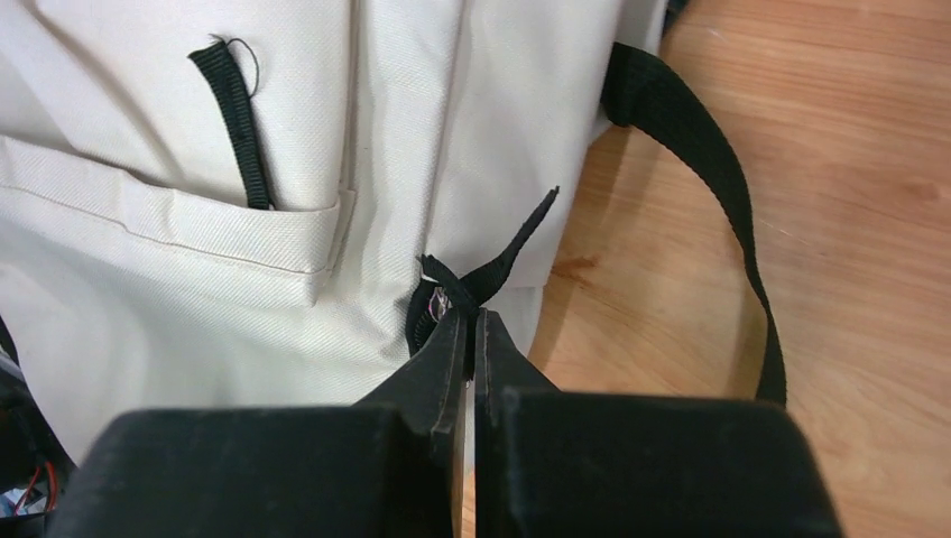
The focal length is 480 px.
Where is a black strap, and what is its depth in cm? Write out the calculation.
Position in the image: (212, 58)
Edges: (207, 47), (271, 205)
Size in the image = sqrt((271 - 207)**2 + (205 - 47)**2) = 170 px
Real size ~ 4.7 cm
Depth = focal length * real size / size in the image = 480 * 4.7 / 170 = 13.3 cm
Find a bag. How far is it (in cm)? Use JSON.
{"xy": [262, 151], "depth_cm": 14.4}
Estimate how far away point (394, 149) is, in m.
0.148
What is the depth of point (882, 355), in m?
0.158
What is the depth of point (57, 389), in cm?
26.7
